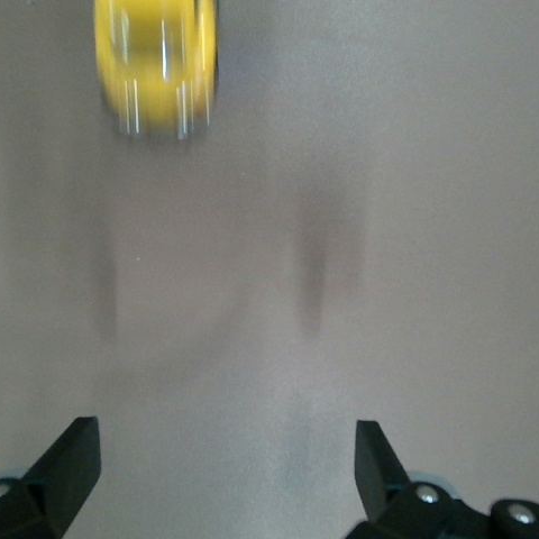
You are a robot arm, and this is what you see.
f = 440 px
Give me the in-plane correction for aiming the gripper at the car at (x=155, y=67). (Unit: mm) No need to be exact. Left: 31 millimeters; up: 139 millimeters.
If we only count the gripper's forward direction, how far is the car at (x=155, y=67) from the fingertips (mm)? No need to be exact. 27 millimeters.
